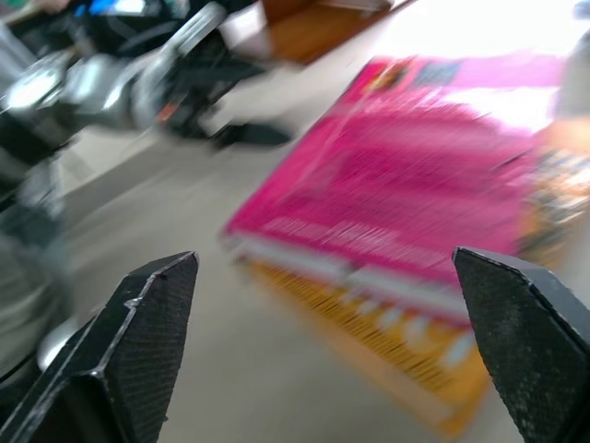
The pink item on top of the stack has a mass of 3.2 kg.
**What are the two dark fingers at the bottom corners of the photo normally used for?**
They close together to grasp and hold objects.

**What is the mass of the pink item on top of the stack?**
3.2 kg

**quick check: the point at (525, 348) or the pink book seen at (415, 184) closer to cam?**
point at (525, 348)

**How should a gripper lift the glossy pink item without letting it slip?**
Grip it firmly by opposite edges and keep it level while lifting.

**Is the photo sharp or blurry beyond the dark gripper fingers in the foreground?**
Blurry

